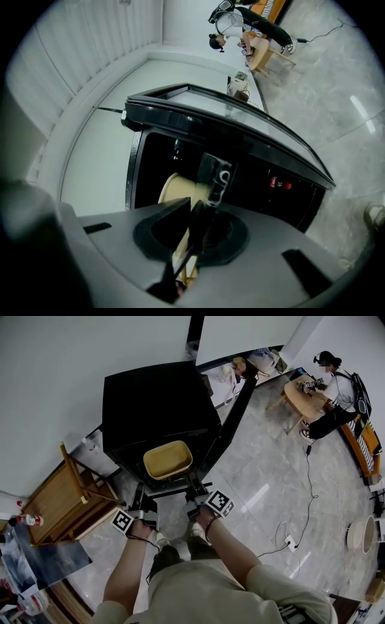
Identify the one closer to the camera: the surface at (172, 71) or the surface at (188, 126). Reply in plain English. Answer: I'd say the surface at (188, 126).
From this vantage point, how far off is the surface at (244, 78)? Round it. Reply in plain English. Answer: The surface at (244, 78) sits about 1.2 m away.
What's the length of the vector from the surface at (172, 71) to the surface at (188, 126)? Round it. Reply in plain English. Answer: Around 2.0 m, point to point.
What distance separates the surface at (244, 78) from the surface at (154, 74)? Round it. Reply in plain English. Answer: Looks like 1.6 m.
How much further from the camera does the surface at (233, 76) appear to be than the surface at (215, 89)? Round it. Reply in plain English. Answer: That's about 0.3 m.
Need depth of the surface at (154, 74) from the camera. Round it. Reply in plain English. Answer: 1.3 m or so.
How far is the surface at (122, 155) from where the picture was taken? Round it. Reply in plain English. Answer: 0.8 m from the camera.
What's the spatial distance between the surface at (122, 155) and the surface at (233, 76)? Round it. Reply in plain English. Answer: It's about 2.6 m.
